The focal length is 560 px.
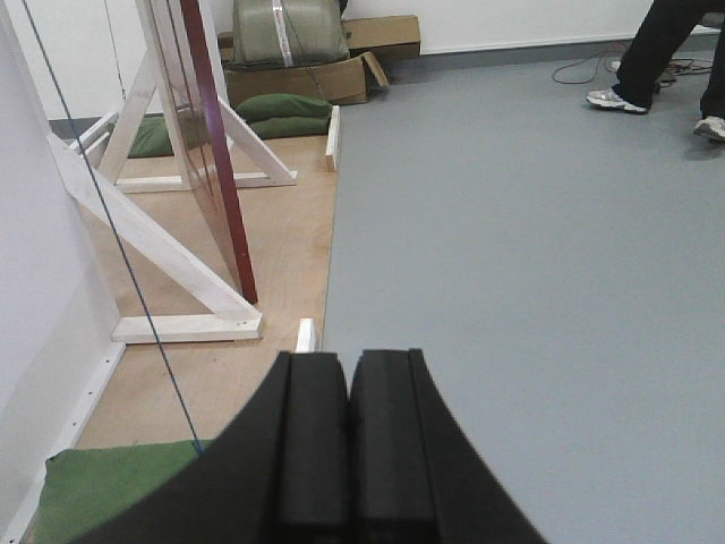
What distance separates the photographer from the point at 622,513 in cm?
103.1

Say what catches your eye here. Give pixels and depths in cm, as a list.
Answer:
- brown door (221, 159): 139.2 cm
- grey floor (510, 283): 165.6 cm
- plywood platform (283, 227): 202.9 cm

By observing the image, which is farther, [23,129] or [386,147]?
[386,147]

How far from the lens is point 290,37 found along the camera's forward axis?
3.01 metres

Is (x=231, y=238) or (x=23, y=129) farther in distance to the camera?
(x=231, y=238)

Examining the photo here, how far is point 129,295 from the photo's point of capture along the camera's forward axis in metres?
1.71

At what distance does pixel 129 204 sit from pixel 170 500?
4.501 feet

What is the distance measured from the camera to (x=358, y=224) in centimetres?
202.7

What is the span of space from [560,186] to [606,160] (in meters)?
0.32

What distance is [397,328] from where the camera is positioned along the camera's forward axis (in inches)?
60.07

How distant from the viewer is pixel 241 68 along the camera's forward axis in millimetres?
3107

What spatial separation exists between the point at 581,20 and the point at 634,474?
10.258 feet

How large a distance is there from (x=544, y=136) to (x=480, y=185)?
0.59 metres

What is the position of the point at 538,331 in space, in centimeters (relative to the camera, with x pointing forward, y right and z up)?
(146.8, 49.5, -22.0)

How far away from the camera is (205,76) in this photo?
4.270 feet

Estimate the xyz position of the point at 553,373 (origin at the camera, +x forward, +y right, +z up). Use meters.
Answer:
(1.340, 0.486, -0.300)

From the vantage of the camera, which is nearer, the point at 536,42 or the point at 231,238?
the point at 231,238

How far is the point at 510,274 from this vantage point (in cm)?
169.6
